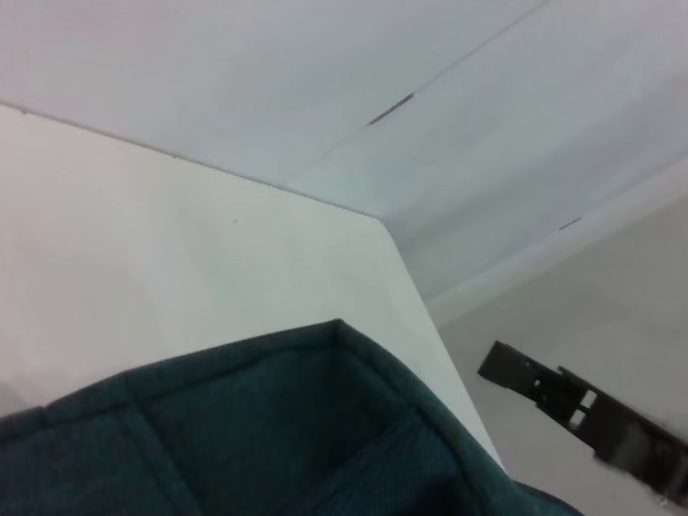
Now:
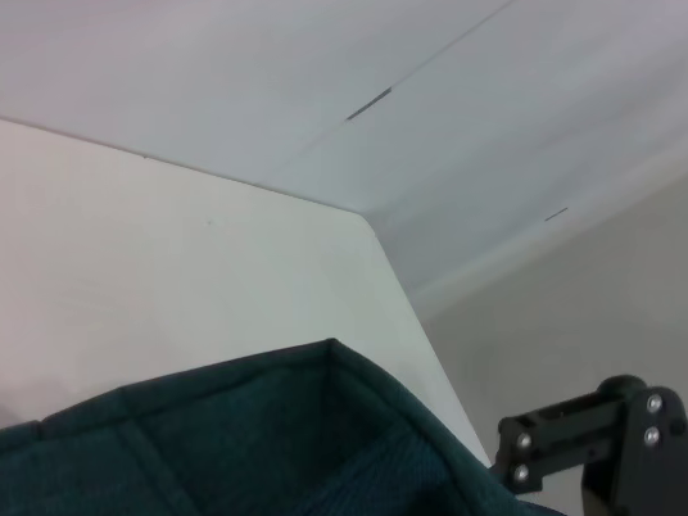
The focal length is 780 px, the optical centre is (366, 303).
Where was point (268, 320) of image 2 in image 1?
[287, 317]
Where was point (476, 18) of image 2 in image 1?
[496, 27]
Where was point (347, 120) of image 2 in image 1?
[368, 124]
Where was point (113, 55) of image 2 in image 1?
[147, 57]
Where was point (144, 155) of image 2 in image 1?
[171, 155]
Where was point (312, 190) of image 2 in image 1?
[332, 193]
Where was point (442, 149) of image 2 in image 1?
[460, 156]
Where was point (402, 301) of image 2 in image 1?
[417, 304]
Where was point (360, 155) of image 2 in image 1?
[379, 160]
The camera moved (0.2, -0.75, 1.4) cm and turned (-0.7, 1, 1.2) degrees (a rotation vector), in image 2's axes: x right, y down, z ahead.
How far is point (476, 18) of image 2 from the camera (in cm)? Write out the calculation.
In image 1: (496, 27)
Lens distortion: small
Corrected for the turn = (496, 27) rotated by (0.7, -1, -1.2) degrees = (477, 14)
Parallax in y = 14 − 18 = -4 px, too small to triangulate
Depth by eye ≈ 54.3 cm
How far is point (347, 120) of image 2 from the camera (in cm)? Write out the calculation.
In image 1: (368, 124)
Lens distortion: small
Corrected for the turn = (368, 124) rotated by (0.7, -1, -1.2) degrees = (351, 114)
Parallax in y = 114 − 120 = -6 px, too small to triangulate
Depth by eye ≈ 61.2 cm
